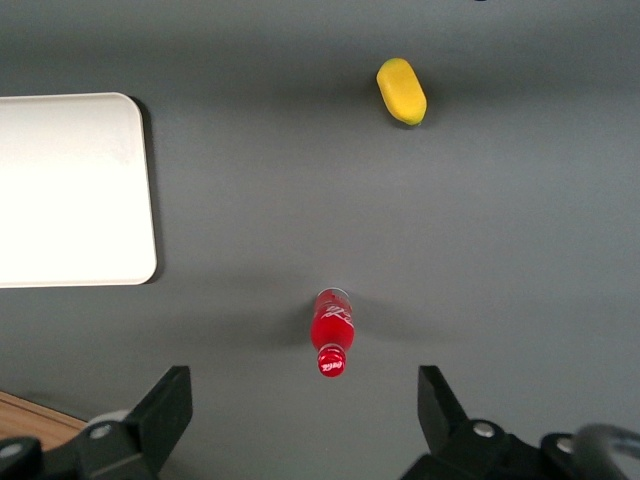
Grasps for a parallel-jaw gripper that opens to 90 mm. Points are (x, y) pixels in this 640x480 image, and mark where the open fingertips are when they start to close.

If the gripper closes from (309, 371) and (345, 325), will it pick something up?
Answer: Yes

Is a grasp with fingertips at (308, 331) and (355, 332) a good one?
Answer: No

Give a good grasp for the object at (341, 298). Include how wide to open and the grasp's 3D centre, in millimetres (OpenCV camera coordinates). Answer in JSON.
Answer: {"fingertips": [[308, 344], [355, 344]], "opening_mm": 49, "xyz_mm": [8, 111, 410]}

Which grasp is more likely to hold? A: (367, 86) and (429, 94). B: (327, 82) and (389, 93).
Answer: A

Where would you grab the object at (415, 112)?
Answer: [[378, 112], [421, 80]]

